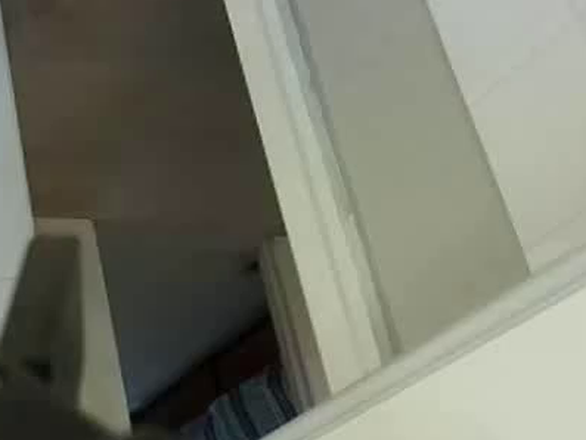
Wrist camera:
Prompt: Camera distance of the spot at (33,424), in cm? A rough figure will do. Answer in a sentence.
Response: The depth of the spot at (33,424) is 11 centimeters.

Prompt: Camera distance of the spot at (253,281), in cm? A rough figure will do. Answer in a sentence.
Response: The depth of the spot at (253,281) is 462 centimeters.

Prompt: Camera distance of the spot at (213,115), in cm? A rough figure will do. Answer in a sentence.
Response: The depth of the spot at (213,115) is 323 centimeters.

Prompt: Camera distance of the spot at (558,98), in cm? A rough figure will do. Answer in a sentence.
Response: The depth of the spot at (558,98) is 74 centimeters.

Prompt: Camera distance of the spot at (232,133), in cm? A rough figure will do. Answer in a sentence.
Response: The depth of the spot at (232,133) is 337 centimeters.

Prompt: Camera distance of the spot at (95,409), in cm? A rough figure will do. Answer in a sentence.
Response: The depth of the spot at (95,409) is 328 centimeters.

